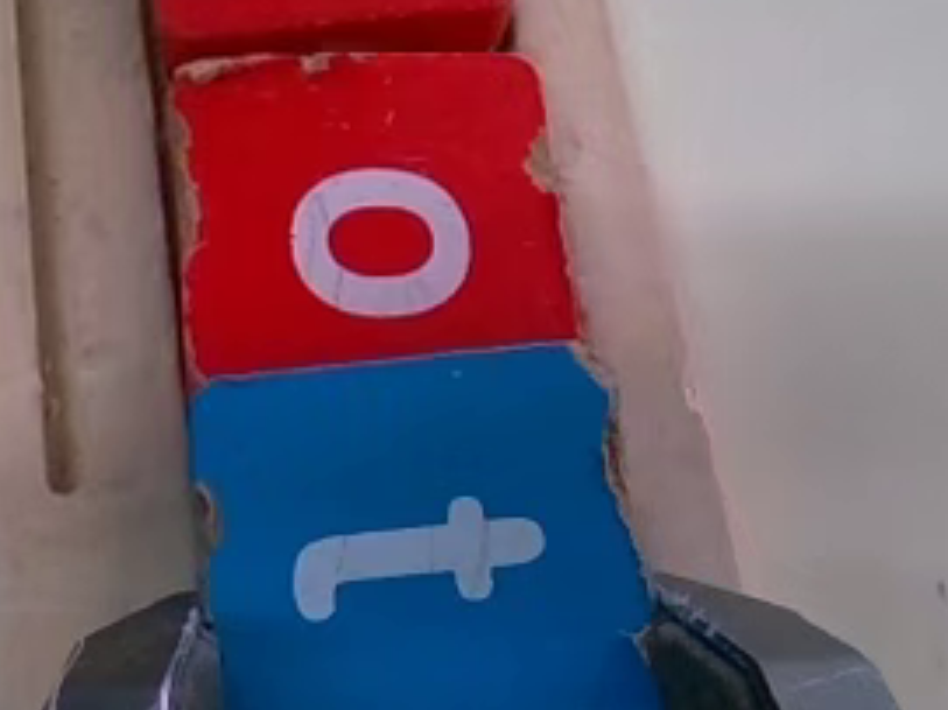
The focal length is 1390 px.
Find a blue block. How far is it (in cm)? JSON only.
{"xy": [449, 652], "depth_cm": 9.4}
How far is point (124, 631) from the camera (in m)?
0.09
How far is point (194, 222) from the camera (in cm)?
11.3
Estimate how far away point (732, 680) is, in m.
0.08
